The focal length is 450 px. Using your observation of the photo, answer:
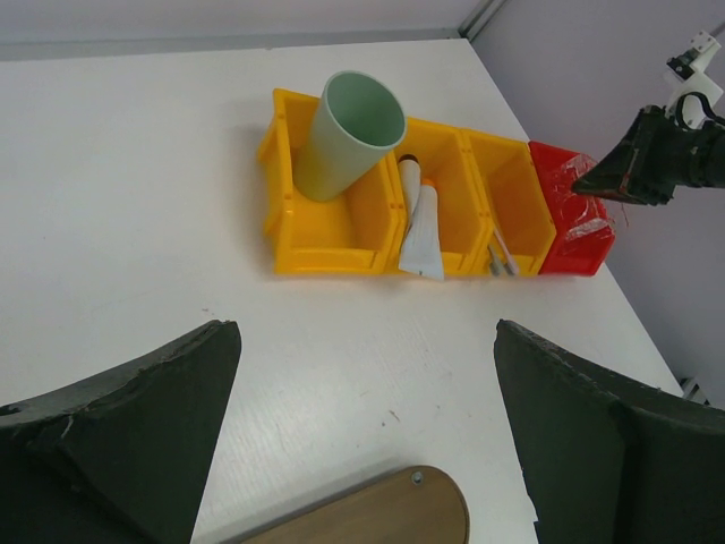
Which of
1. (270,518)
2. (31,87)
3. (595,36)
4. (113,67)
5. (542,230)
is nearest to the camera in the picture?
(270,518)

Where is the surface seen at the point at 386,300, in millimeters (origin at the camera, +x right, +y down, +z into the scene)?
(27, 28, 506)

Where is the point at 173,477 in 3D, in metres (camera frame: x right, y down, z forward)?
(-0.044, 0.047, 0.103)

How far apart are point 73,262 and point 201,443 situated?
332 mm

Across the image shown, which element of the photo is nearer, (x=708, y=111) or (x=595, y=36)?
(x=708, y=111)

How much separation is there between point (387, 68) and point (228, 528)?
0.610 meters

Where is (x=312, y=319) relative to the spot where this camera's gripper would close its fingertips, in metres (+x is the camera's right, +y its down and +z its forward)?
(-0.052, 0.026, 0.307)

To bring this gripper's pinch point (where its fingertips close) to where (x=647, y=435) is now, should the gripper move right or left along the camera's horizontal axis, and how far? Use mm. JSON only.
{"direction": "right", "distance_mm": 43}

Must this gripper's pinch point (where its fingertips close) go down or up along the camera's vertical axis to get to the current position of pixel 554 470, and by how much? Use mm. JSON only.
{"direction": "down", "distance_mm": 26}

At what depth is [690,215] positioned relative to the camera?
0.658 m

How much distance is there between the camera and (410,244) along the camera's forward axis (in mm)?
479

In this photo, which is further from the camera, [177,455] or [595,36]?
[595,36]

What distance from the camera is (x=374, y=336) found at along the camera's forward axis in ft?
1.580

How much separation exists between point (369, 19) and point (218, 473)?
0.632m

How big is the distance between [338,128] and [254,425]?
0.898ft

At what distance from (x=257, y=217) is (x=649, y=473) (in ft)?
1.450

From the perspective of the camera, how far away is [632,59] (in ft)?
2.117

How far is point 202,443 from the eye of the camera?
0.393 ft

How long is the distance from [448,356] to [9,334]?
41.4 cm

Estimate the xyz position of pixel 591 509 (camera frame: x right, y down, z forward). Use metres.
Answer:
(0.044, 0.044, 0.084)

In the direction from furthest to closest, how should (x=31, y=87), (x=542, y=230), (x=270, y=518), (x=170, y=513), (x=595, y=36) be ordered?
(x=595, y=36) > (x=542, y=230) > (x=31, y=87) > (x=270, y=518) > (x=170, y=513)

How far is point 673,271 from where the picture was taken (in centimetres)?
70.0

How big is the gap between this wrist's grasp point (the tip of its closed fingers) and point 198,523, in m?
0.297

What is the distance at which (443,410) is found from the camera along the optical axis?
0.488 meters

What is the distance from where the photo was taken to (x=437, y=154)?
56.6 centimetres

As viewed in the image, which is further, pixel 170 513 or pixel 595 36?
pixel 595 36

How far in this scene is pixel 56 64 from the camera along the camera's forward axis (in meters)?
0.430
